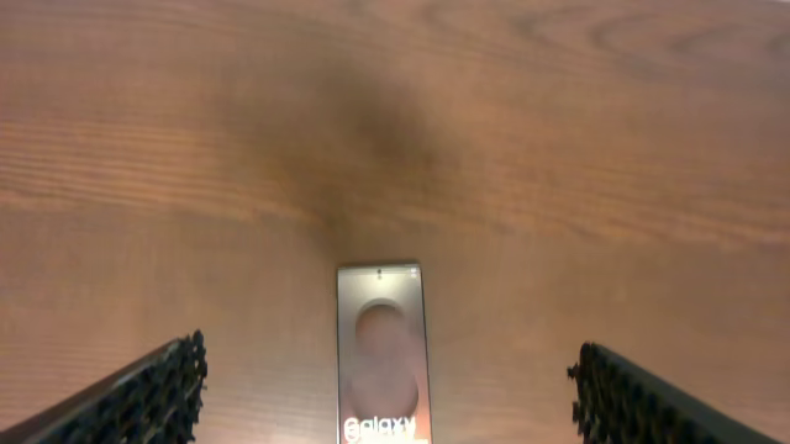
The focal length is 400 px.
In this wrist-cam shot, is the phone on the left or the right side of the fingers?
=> left
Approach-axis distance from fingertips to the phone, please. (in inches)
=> 7.7 in
